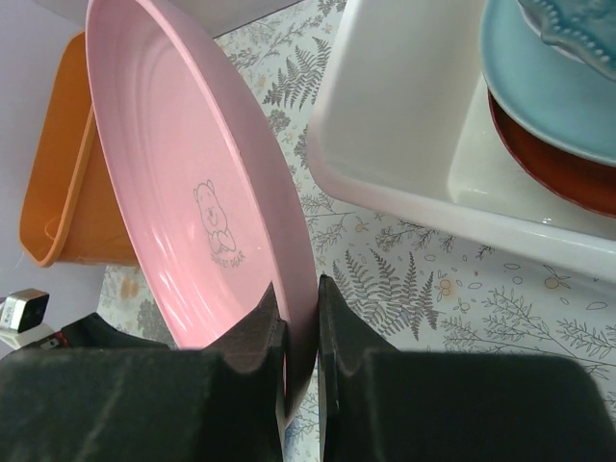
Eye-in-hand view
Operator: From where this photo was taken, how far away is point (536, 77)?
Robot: About 0.197 m from the camera.
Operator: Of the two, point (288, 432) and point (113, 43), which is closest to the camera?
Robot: It's point (113, 43).
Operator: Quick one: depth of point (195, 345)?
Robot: Around 0.232 m.
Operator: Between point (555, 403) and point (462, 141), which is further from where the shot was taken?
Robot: Point (462, 141) sits farther back.
